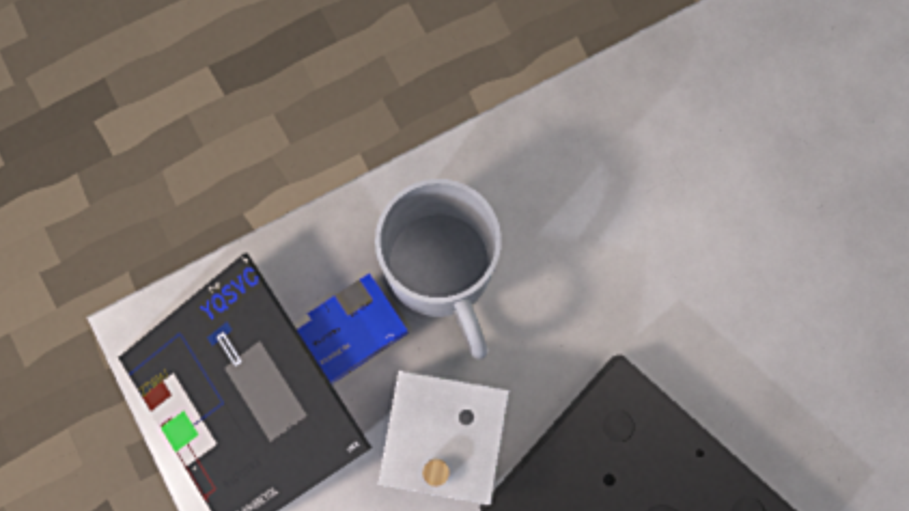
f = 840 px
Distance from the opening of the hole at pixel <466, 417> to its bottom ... 0.5in
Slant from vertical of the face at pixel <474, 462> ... 90 deg
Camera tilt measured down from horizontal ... 81 deg
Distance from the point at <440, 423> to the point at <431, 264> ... 5.0in
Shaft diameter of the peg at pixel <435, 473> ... 0.6in
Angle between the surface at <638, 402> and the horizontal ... 1 deg
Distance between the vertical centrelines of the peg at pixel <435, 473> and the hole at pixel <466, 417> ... 1.5in
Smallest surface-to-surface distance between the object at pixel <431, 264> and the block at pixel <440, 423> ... 0.6in
